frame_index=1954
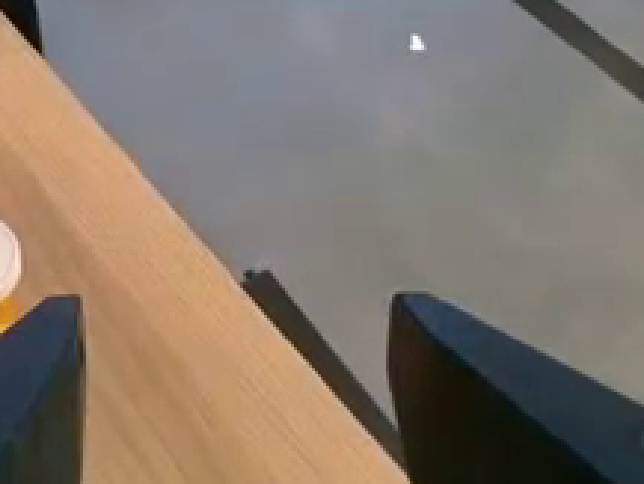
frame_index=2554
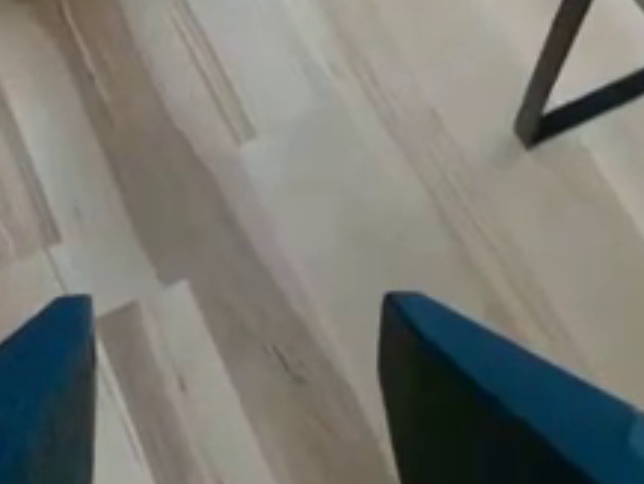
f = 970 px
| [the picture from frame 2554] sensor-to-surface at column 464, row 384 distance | 0.3 feet |
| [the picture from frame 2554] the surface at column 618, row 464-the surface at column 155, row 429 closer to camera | the surface at column 618, row 464 |
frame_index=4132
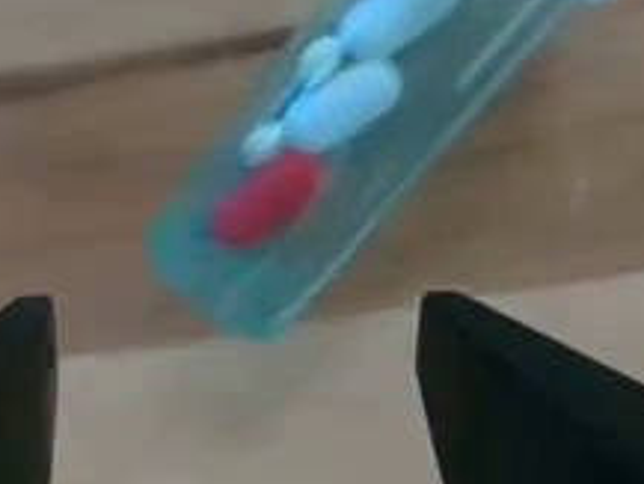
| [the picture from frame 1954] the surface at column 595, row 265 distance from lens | 5.4 feet |
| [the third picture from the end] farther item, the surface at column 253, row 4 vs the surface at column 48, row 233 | the surface at column 253, row 4 |
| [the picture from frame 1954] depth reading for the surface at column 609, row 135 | 5.9 feet |
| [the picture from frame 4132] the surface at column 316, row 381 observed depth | 0.5 feet |
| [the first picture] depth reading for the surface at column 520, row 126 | 5.8 feet |
